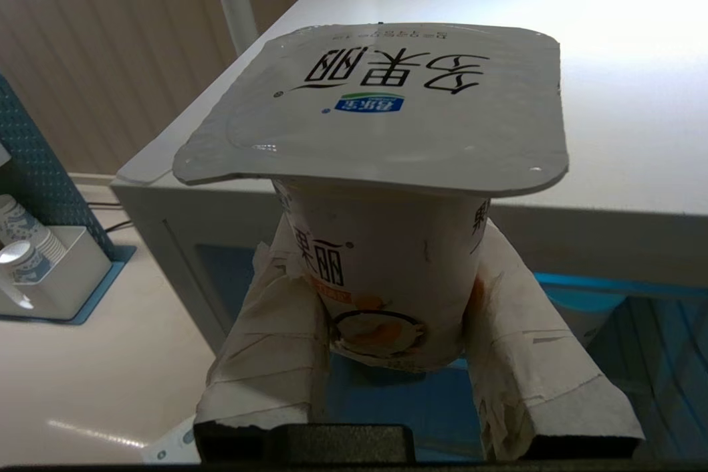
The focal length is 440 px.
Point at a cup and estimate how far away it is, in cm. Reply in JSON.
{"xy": [19, 258], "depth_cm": 69.9}
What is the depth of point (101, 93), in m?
0.887
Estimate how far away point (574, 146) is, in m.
0.190
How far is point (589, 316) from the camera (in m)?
0.337
